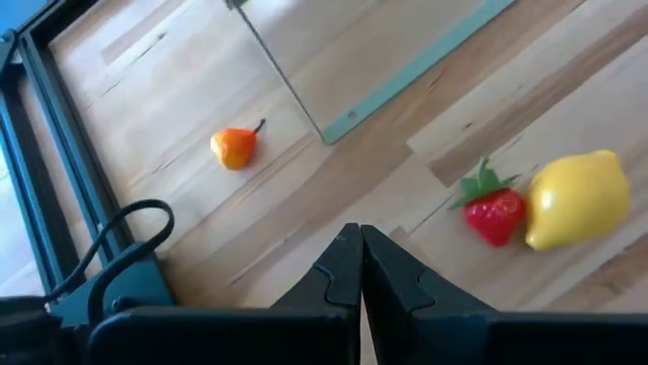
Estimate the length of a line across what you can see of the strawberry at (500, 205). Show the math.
Actual size: about 3.6 cm
Edges: (469, 178), (518, 222)
Size in the image = sqrt((518 - 469)^2 + (222 - 178)^2) = 66 px
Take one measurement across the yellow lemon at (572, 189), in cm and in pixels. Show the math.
Actual size: about 4.4 cm
Edges: (566, 157), (583, 239)
Size in the image = sqrt((583 - 566)^2 + (239 - 157)^2) = 84 px
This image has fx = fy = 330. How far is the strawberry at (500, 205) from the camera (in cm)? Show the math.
Depth = focal length * actual size / size in the image = 330 * 3.6 / 66 = 18.0 cm
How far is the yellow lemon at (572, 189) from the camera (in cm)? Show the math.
Depth = focal length * actual size / size in the image = 330 * 4.4 / 84 = 17.3 cm
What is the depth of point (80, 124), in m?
0.321
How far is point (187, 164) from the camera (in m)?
0.280
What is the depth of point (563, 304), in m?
0.186
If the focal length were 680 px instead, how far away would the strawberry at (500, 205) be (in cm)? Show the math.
Depth = focal length * actual size / size in the image = 680 * 3.6 / 66 = 37.1 cm
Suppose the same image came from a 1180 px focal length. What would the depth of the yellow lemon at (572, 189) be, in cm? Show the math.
Depth = focal length * actual size / size in the image = 1180 * 4.4 / 84 = 61.8 cm
